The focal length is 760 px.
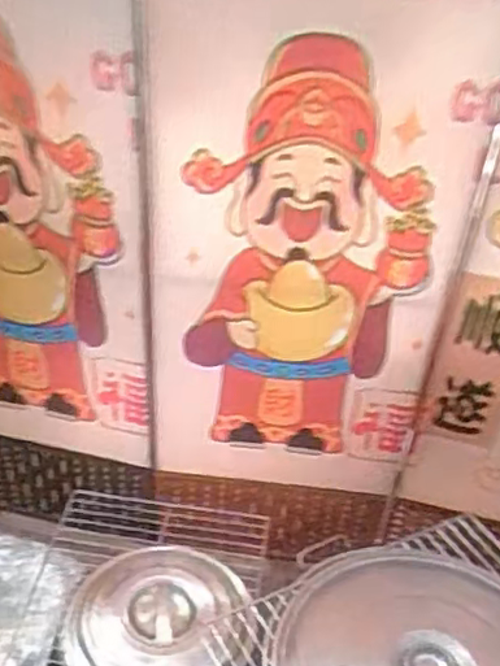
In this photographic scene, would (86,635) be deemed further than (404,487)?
No

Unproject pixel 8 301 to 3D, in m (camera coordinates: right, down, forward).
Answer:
(-0.456, -0.056, 1.427)

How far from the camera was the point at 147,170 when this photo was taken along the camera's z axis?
1.192 meters

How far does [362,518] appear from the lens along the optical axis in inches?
61.52

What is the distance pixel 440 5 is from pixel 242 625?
0.921 metres

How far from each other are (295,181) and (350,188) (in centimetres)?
8.4

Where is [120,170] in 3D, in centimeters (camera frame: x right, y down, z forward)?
(-20.2, -24.5, 120.5)

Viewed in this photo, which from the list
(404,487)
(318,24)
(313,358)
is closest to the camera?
(318,24)

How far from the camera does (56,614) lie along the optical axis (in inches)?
52.06

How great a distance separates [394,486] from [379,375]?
28.8 cm

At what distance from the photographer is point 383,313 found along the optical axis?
1.313 m

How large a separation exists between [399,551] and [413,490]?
0.846ft

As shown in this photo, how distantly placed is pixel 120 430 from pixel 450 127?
0.845m

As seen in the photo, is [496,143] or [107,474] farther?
[107,474]

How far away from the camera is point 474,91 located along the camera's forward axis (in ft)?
3.659

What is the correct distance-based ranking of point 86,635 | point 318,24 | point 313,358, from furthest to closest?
point 313,358 → point 86,635 → point 318,24

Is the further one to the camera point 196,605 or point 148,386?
point 148,386

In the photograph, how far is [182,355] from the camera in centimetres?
140.7

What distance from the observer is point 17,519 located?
6.069ft

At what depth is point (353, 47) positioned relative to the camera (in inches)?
42.63

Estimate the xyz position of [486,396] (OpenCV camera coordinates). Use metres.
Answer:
(0.417, 0.117, 1.362)

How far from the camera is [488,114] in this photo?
3.728 feet

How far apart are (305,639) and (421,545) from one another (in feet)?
0.861
